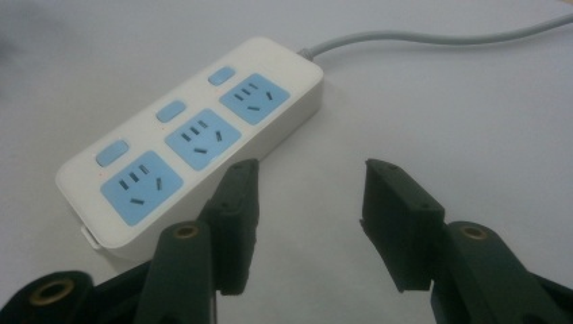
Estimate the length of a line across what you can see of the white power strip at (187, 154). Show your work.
Physical size ≈ 16.7 cm
Endpoints: (82, 226), (316, 66)
Size in pixels = sqrt((316 - 82)^2 + (226 - 66)^2) = 283 px
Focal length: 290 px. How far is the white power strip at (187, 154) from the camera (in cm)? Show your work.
Depth = focal length * physical size / size in pixels = 290 * 16.7 / 283 = 17.1 cm
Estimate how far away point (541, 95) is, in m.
0.218
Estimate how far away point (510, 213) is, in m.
0.172
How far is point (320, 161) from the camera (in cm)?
19.5
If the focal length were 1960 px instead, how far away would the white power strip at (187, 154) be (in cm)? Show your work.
Depth = focal length * physical size / size in pixels = 1960 * 16.7 / 283 = 115.7 cm
